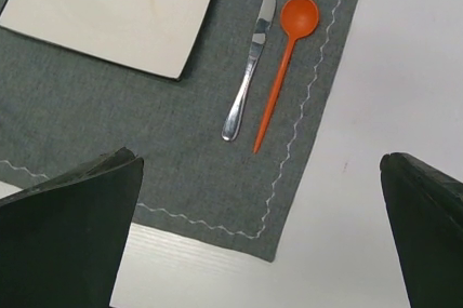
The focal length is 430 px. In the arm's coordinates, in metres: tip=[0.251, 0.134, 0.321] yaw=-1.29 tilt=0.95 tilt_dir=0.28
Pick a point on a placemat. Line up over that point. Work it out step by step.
Placemat: at (21, 109)
Spot straight below the gripper: (265, 142)
Offset right in the picture ≈ -0.270 m
Offset up in the picture ≈ 0.034 m
Picture right, in the arm's axes = (cos(yaw), sin(yaw)) = (cos(-1.29), sin(-1.29)) = (0.277, -0.961)
Picture up, in the arm's axes = (-sin(yaw), cos(yaw)) = (0.961, 0.277)
Move = offset right * picture right + offset up * picture up = -0.270 * (0.277, -0.961) + 0.034 * (0.961, 0.277) = (-0.042, 0.269) m
New position = tip + move = (0.251, 0.134) + (-0.042, 0.269) = (0.209, 0.403) m
Length of the move = sqrt((-0.042)^2 + 0.269^2) = 0.272 m
Lined up before the move (within 0.02 m)? 0.272 >= 0.02, so no
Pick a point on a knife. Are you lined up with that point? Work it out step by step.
Knife: at (232, 125)
Spot straight below the gripper: (265, 142)
Offset right in the picture ≈ -0.037 m
Offset up in the picture ≈ 0.017 m
Picture right, in the arm's axes = (cos(yaw), sin(yaw)) = (cos(-1.29), sin(-1.29)) = (0.277, -0.961)
Picture up, in the arm's axes = (-sin(yaw), cos(yaw)) = (0.961, 0.277)
Move = offset right * picture right + offset up * picture up = -0.037 * (0.277, -0.961) + 0.017 * (0.961, 0.277) = (0.006, 0.040) m
New position = tip + move = (0.251, 0.134) + (0.006, 0.040) = (0.257, 0.174) m
Length of the move = sqrt(0.006^2 + 0.040^2) = 0.040 m
Lined up (within 0.02 m)? 0.040 >= 0.02, so no
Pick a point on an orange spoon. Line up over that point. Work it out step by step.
Orange spoon: at (299, 13)
Spot straight below the gripper: (265, 142)
Offset right in the picture ≈ 0.036 m
Offset up in the picture ≈ 0.139 m
Picture right, in the arm's axes = (cos(yaw), sin(yaw)) = (cos(-1.29), sin(-1.29)) = (0.277, -0.961)
Picture up, in the arm's axes = (-sin(yaw), cos(yaw)) = (0.961, 0.277)
Move = offset right * picture right + offset up * picture up = 0.036 * (0.277, -0.961) + 0.139 * (0.961, 0.277) = (0.144, 0.004) m
New position = tip + move = (0.251, 0.134) + (0.144, 0.004) = (0.395, 0.138) m
Length of the move = sqrt(0.144^2 + 0.004^2) = 0.144 m
Lined up before the move (within 0.02 m)? 0.144 >= 0.02, so no
